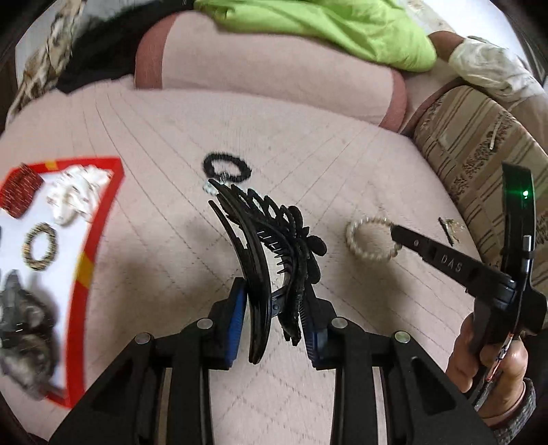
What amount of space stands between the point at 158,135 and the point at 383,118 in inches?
23.55

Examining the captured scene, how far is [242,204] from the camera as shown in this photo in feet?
0.395

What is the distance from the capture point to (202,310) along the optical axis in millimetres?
163

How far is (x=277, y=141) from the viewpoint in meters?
0.320

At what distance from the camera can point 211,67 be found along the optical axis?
370 mm

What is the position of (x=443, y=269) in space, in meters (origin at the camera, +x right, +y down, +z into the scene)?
(0.117, 0.027, 0.108)

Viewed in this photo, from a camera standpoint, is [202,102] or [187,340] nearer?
[187,340]

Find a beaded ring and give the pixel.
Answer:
[39,246]

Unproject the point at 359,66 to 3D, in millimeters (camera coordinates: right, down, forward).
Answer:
(235, -440, 407)

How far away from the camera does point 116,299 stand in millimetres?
142

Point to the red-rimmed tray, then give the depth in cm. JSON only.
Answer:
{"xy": [103, 212], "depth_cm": 16.5}

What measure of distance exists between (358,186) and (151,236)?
294 mm

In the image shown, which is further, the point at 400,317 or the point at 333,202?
the point at 333,202

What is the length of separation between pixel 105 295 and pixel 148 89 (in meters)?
0.486

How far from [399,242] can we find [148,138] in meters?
0.360

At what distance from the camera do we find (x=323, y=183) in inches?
11.51

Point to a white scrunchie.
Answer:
[75,195]

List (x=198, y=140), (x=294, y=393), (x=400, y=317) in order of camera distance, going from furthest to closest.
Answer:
1. (x=198, y=140)
2. (x=400, y=317)
3. (x=294, y=393)

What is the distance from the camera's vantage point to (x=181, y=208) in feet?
0.693

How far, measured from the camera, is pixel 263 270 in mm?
111
